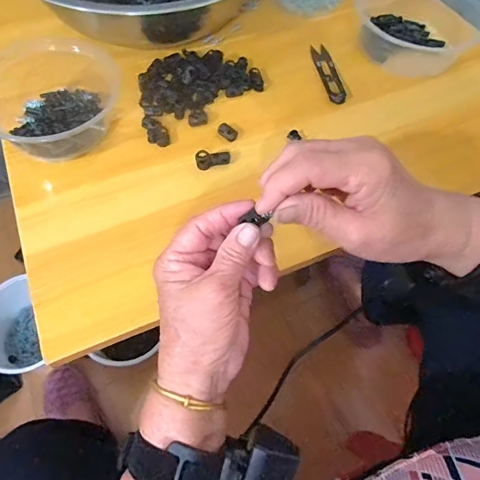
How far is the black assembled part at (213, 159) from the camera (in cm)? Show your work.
Edge pixels: (195, 158), (231, 158)
Physical span ≈ 3.5 cm
Apparent span = 231 - 195 = 36 px
Focal length ≈ 410 px
Distance from the camera = focal length · physical span / apparent span = 410 · 3.5 / 36 = 39.9 cm
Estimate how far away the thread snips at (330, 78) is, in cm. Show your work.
Edge pixels: (317, 47), (342, 104)
Physical span ≈ 7.2 cm
Apparent span = √((342 - 317)² + (104 - 47)²) = 62 px
Distance from the camera = focal length · physical span / apparent span = 410 · 7.2 / 62 = 47.6 cm
